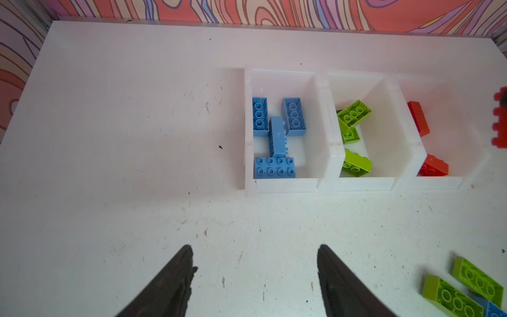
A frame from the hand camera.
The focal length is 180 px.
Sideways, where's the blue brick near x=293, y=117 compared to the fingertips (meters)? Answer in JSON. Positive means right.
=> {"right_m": 0.071}
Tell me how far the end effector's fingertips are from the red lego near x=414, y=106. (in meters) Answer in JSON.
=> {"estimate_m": 0.417}
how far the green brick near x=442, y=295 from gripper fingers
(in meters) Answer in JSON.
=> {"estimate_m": 0.323}
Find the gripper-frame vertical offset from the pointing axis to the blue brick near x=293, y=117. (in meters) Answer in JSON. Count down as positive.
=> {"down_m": -0.003}
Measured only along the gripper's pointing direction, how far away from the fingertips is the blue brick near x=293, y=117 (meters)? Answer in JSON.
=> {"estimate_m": 0.245}
